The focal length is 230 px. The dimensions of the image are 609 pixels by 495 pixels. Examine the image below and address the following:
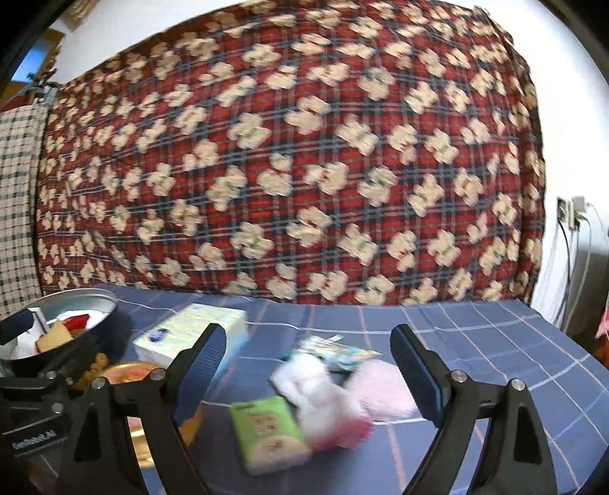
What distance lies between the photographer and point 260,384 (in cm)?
23.6

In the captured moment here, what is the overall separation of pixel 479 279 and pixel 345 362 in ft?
1.344

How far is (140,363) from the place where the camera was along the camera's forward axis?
166 millimetres

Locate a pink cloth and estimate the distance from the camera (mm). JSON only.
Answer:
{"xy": [384, 388], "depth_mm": 178}

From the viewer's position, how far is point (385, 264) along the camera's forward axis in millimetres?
447

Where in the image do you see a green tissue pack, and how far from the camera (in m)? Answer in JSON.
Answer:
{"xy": [270, 434], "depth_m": 0.143}

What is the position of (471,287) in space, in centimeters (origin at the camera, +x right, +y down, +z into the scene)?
(37.7, 5.8, 44.2)

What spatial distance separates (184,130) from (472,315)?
0.697 metres

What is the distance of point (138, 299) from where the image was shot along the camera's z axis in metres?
0.426

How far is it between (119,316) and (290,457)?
41.6 centimetres

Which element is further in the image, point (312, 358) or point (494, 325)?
point (494, 325)

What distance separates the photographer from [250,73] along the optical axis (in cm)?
35.7

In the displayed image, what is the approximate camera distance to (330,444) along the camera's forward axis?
0.141 meters

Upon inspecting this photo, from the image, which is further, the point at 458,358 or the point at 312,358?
the point at 458,358

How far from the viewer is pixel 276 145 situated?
378 millimetres

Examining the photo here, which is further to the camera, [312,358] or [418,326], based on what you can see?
[418,326]

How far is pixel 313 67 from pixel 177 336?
50.2 cm

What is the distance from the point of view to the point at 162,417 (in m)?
0.048

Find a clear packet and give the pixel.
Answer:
[335,352]

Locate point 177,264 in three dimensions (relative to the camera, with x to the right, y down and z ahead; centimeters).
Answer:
(-28.2, 0.4, 45.3)

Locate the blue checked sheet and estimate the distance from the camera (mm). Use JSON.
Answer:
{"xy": [475, 343], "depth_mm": 293}
